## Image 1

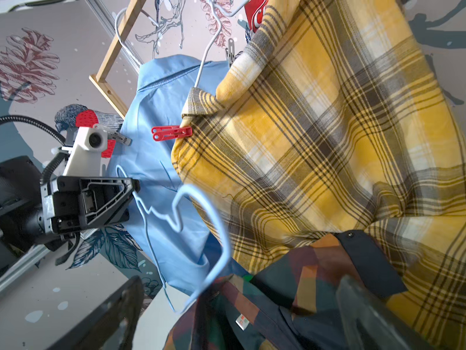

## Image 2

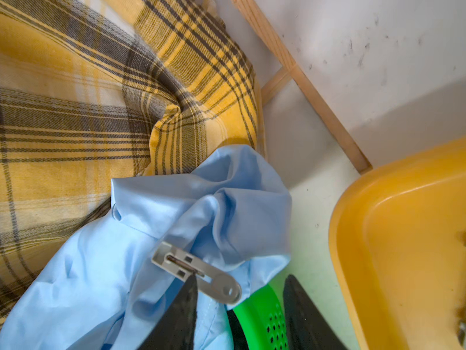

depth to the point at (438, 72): 15.5 cm
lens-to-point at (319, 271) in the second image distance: 19.8 cm
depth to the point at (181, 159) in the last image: 21.5 cm
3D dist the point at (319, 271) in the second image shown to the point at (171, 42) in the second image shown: 23.8 cm
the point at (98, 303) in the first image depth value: 68.2 cm
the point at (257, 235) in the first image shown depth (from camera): 38.3 cm
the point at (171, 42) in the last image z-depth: 15.8 cm
